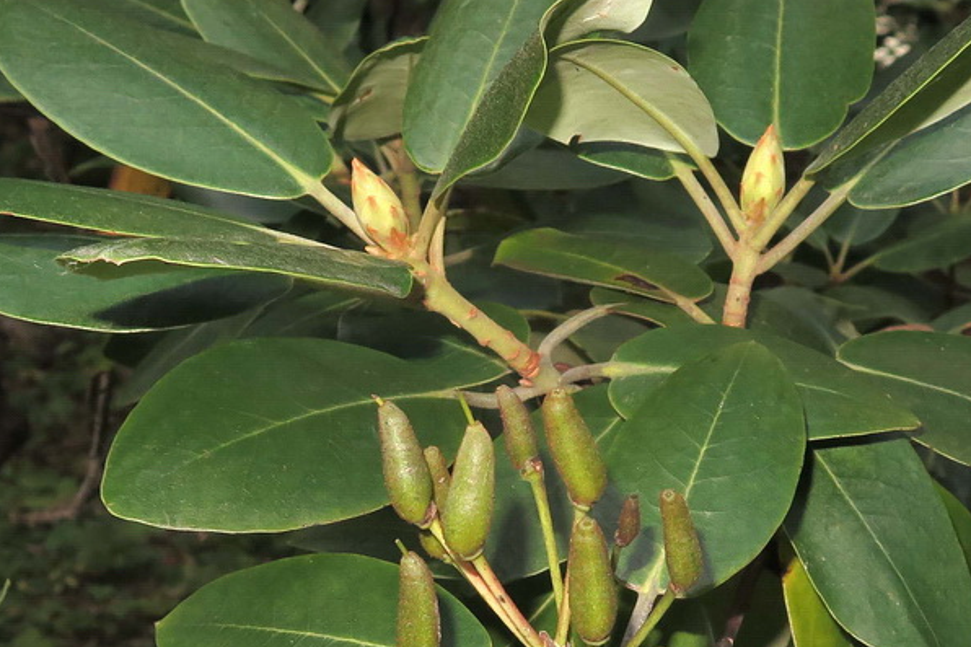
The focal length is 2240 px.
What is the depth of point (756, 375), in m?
0.470
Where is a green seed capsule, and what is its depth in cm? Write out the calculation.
Location: (471, 494)
Opposite edges: (463, 558), (479, 424)
Span in pixels = sqrt((479 - 463)**2 + (558 - 424)**2) = 135 px
Physical span ~ 2.4 cm
Distance = focal length * physical span / span in pixels = 2240 * 2.4 / 135 = 39.8 cm
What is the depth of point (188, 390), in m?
0.457
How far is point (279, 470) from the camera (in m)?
0.451
